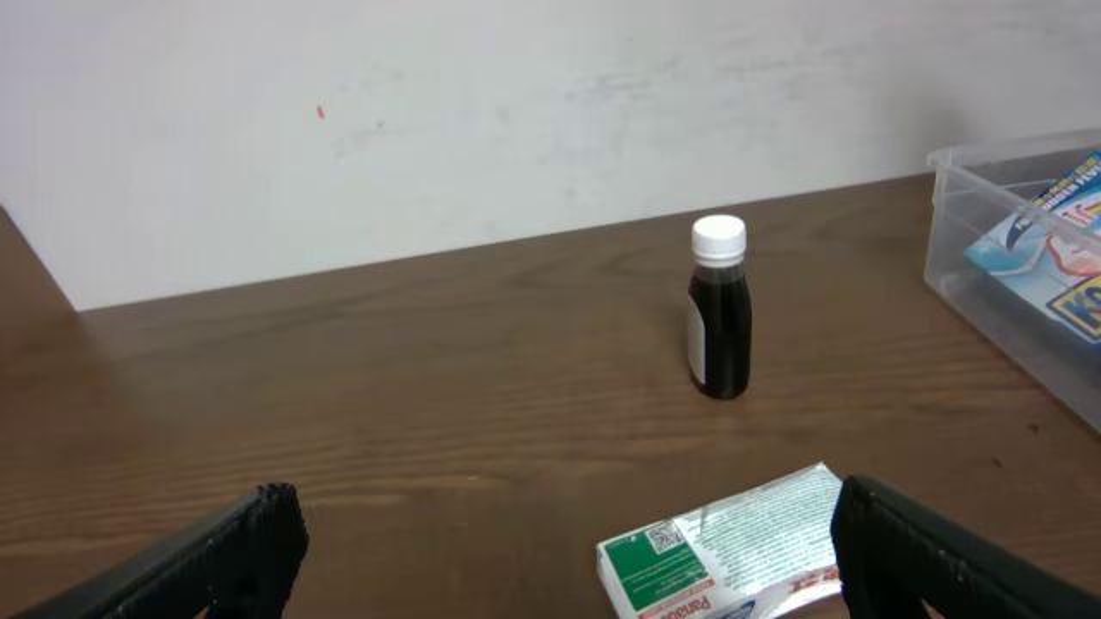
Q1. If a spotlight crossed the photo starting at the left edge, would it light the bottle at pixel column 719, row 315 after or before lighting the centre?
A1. after

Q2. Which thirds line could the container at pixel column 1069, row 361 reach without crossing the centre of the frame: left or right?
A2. right

